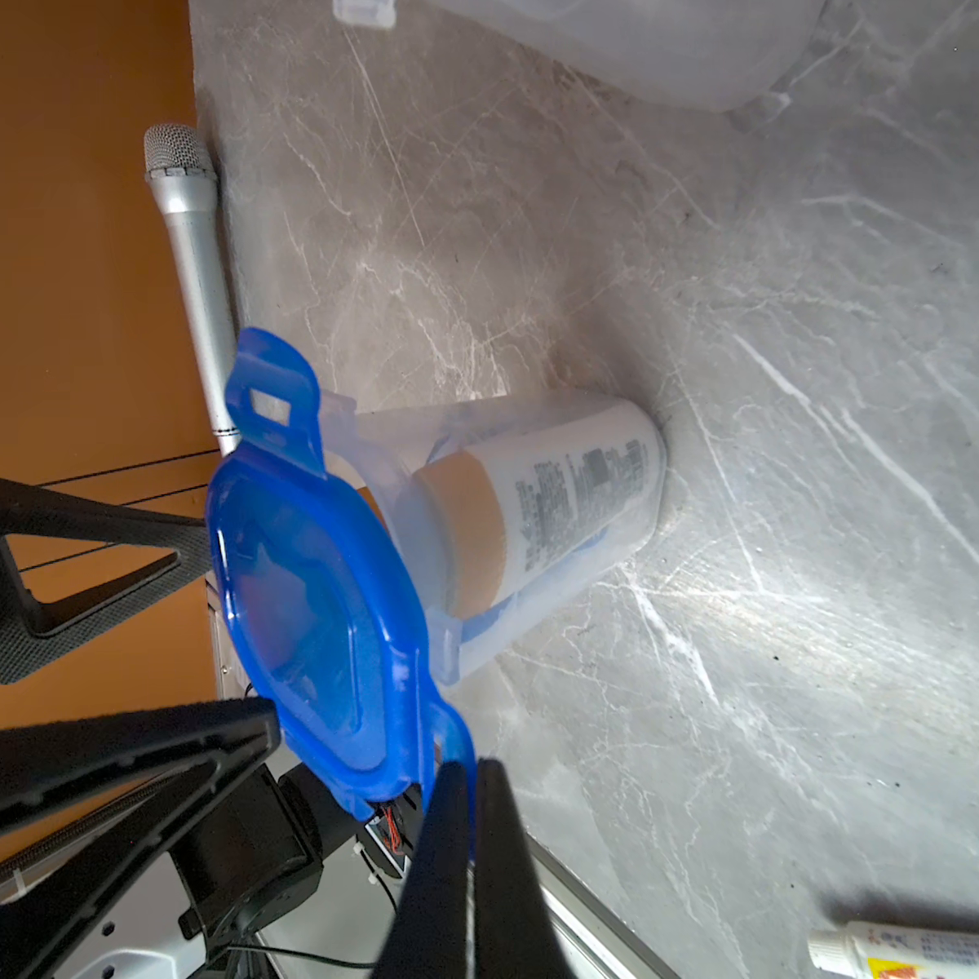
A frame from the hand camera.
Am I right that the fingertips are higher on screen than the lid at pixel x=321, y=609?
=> No.
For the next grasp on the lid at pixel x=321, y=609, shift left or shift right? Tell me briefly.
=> Left!
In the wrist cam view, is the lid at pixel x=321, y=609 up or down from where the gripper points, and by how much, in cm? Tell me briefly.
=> Estimate: 0.6 centimetres up.
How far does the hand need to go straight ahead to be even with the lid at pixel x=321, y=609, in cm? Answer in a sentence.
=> The lid at pixel x=321, y=609 is 3.8 centimetres ahead.
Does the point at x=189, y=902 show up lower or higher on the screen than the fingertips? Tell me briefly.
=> The point at x=189, y=902 is lower in the image.
